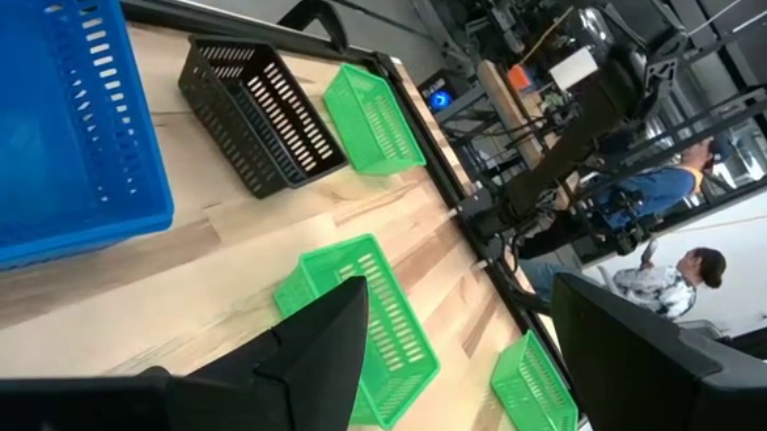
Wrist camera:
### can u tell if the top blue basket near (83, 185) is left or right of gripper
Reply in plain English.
The top blue basket near (83, 185) lies to the gripper's left.

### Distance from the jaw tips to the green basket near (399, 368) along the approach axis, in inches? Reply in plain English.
Along the gripper's pointing direction, the green basket near (399, 368) lies ahead of the fingertips by 10.0 inches.

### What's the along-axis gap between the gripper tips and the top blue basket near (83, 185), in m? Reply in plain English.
Along the tool axis, the top blue basket near (83, 185) sits beyond the tool tip by 0.170 meters.

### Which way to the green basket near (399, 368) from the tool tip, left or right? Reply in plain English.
To grasp the green basket near (399, 368), the jaws have to slide left.

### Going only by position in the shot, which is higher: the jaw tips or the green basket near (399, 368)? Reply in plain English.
In the shot, the jaw tips appear higher than the green basket near (399, 368).

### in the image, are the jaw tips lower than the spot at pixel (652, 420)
No.

